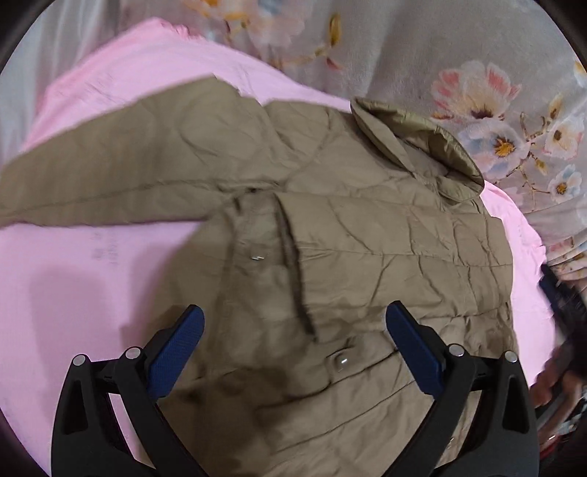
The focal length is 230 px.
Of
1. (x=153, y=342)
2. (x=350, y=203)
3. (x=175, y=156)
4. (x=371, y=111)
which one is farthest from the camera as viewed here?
(x=371, y=111)

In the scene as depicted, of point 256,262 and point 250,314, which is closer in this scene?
point 250,314

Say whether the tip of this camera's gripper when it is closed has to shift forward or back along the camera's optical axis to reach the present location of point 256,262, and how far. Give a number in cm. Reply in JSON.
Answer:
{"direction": "forward", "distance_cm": 2.5}

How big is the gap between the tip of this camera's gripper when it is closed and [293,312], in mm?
19

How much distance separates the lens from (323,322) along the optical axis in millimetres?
147

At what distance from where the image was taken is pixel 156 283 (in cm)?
14.3

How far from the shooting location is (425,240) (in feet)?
0.761

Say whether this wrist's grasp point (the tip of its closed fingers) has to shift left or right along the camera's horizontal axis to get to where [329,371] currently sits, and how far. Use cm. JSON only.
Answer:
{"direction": "right", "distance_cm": 2.5}

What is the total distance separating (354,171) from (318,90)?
27.1 cm

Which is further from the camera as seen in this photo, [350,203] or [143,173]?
[350,203]

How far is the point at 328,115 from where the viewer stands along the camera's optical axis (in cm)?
29.0

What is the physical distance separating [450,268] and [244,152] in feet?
0.887

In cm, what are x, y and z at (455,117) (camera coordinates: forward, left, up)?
(34.5, -35.4, 26.2)

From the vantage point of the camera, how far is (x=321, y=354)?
0.134m

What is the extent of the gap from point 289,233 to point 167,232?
0.100 m

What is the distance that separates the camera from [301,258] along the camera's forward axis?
167 millimetres

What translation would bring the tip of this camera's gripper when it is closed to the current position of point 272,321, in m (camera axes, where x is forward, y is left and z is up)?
(0.005, 0.012, -0.017)

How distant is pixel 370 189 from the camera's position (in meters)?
0.246

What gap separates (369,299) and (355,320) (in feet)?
0.071

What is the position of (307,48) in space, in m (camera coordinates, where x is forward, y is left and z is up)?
(0.319, -0.028, 0.360)

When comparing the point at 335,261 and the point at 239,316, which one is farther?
the point at 335,261

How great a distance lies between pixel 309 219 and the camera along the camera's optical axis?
0.623ft

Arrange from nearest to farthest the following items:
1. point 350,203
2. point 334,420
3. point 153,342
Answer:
point 153,342 → point 334,420 → point 350,203

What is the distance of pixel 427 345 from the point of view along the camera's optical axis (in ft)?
0.227

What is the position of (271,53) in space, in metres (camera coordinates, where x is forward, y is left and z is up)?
(0.340, 0.043, 0.370)

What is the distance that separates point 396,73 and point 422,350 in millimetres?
458

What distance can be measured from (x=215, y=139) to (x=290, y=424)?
0.229 meters
